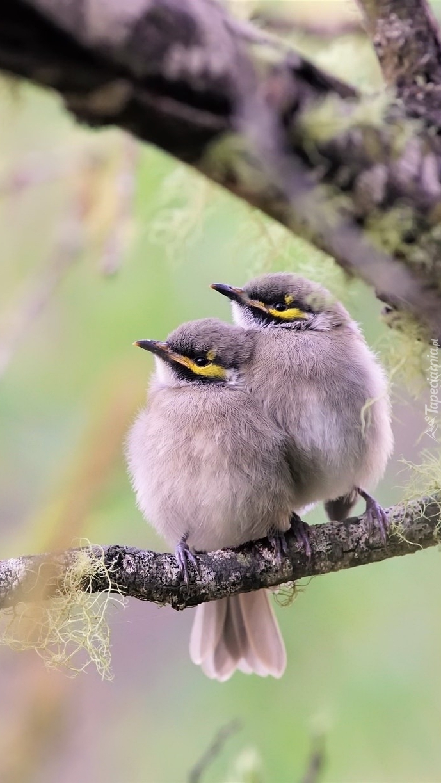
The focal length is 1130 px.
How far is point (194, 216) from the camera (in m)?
0.205
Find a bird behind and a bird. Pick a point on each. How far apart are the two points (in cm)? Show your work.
Bird behind: at (317, 390), depth ~ 28.1 cm
Bird: at (214, 481), depth ~ 27.9 cm
Difference in the image plane ~ 3.4 cm
Depth difference = 28.1 - 27.9 = 0.2 cm
Total distance = sqrt(difference in the image plane**2 + depth difference**2) = sqrt(3.4**2 + 0.2**2) = 3.4 cm
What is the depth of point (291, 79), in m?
0.177
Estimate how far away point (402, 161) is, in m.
0.182
